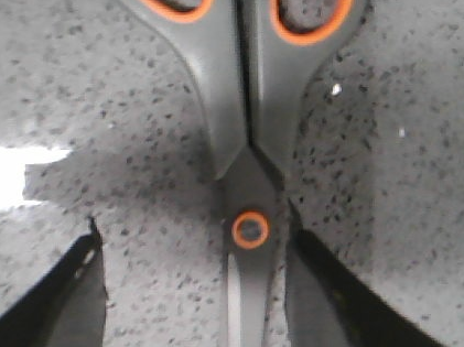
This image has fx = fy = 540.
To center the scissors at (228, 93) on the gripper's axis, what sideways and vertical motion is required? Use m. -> right: 0.009 m; up: 0.026 m
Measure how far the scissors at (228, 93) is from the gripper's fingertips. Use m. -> approx. 0.054 m
